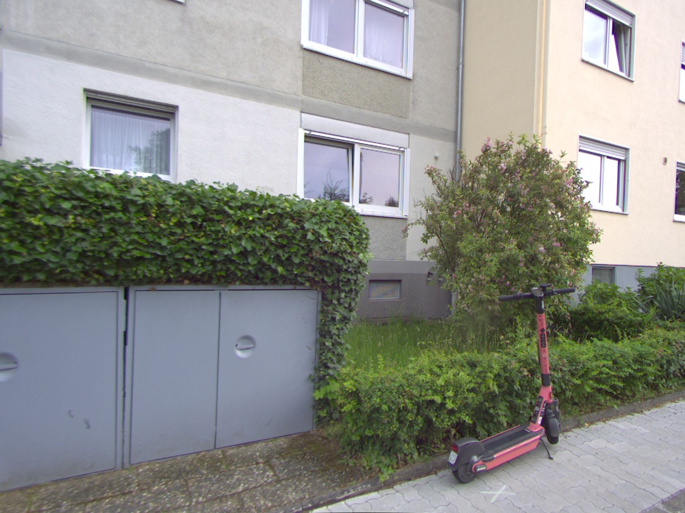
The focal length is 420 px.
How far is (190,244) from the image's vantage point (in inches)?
109

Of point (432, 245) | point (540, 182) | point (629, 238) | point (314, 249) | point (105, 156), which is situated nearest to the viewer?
point (314, 249)

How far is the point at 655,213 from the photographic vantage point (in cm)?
947

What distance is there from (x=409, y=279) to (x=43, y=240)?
22.9 ft

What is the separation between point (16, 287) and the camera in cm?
244

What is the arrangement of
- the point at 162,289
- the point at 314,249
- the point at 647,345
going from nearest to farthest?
the point at 162,289, the point at 314,249, the point at 647,345

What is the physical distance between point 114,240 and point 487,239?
4490mm

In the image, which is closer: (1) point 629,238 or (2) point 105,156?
(2) point 105,156

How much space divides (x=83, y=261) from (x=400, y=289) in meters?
6.67

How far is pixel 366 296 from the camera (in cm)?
827

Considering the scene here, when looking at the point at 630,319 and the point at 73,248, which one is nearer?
the point at 73,248

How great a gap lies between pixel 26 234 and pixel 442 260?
19.7ft

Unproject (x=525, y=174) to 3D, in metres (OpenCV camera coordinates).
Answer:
(2.39, -1.03, 5.38)

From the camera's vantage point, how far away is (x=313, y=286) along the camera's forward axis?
3202 millimetres

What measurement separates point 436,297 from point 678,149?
7118mm

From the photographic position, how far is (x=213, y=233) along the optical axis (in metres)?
2.81

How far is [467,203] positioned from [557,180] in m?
1.62

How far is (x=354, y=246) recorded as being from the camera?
10.8 feet

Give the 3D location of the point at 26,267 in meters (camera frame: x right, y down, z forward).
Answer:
(-1.73, 0.06, 2.41)

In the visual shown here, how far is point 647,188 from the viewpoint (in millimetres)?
9286

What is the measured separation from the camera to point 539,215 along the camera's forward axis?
5.37 meters

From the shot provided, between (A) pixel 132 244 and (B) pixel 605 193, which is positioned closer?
(A) pixel 132 244

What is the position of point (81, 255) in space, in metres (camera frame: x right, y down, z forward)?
(-1.49, 0.00, 2.51)
